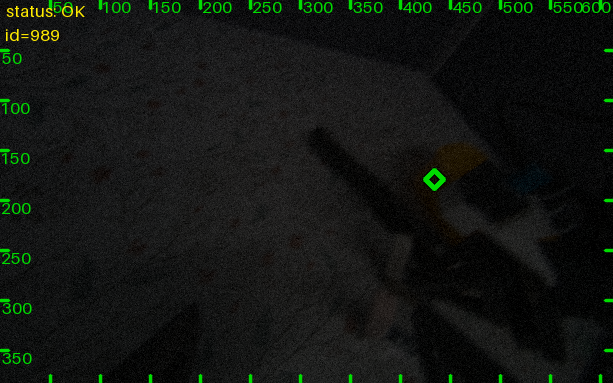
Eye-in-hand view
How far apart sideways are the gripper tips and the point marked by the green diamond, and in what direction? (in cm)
Right 19.8 cm.
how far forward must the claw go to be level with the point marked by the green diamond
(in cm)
~23.6 cm.
